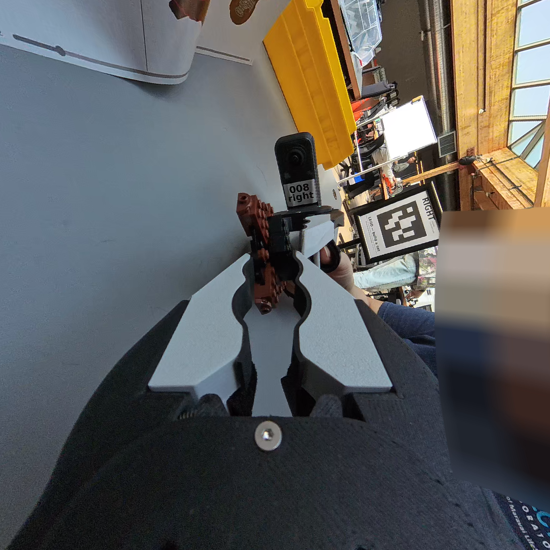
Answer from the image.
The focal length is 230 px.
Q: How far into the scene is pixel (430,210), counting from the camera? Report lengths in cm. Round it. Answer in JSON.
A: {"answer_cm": 89}
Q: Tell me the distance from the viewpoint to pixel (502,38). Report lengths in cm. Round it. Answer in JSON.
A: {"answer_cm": 495}
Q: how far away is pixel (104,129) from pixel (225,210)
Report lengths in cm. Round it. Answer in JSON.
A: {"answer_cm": 12}
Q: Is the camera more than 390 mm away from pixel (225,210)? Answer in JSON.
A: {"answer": false}
